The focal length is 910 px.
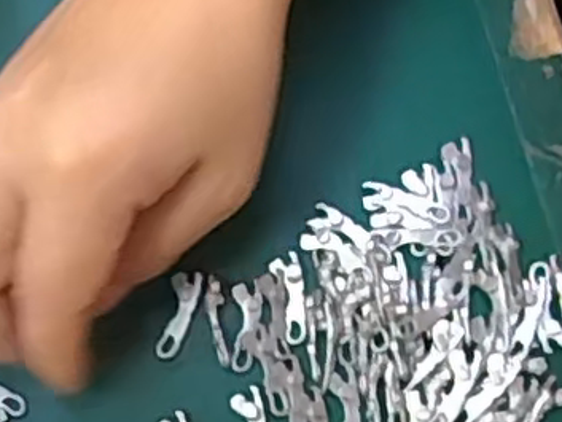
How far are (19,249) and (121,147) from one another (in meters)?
0.039

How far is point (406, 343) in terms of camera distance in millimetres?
285

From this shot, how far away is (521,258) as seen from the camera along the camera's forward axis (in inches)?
11.96

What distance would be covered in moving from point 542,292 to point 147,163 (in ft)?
0.467

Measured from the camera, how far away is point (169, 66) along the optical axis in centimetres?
22.5

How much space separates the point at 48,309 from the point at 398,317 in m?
0.111

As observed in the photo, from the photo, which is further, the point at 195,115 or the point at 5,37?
the point at 5,37

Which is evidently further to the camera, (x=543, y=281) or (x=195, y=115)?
(x=543, y=281)

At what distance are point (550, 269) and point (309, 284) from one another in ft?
0.251

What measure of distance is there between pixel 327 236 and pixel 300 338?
0.034 metres

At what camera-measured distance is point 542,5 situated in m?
0.331

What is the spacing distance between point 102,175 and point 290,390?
0.102 meters

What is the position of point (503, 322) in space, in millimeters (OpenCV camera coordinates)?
(69, 35, 292)

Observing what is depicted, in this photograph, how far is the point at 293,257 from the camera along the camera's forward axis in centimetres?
29.3

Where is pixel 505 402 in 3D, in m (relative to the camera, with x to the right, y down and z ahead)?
(0.069, 0.059, 0.288)

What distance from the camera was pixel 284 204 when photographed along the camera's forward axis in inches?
11.84

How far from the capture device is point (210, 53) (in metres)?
0.232

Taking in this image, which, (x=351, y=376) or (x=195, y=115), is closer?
(x=195, y=115)

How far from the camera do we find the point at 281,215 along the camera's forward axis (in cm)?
29.9

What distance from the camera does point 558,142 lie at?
317mm

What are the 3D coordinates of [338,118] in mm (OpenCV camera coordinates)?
(19, -30, 312)
